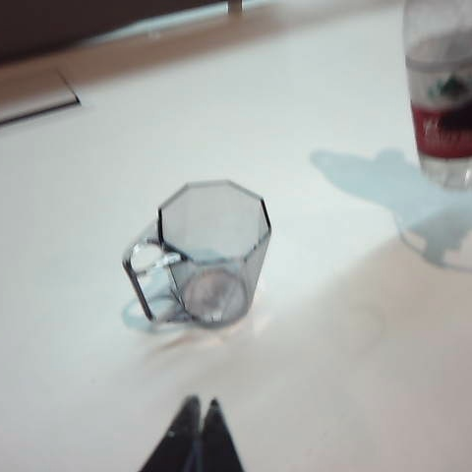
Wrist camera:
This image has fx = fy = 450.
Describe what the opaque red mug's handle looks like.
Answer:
The mug is clear, not opaque red; its handle is clear and angular.
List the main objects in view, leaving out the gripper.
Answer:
A mug and a bottle
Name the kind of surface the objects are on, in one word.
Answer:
Table
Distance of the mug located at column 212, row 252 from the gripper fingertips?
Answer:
0.298 m
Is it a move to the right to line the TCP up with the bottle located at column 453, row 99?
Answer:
Yes
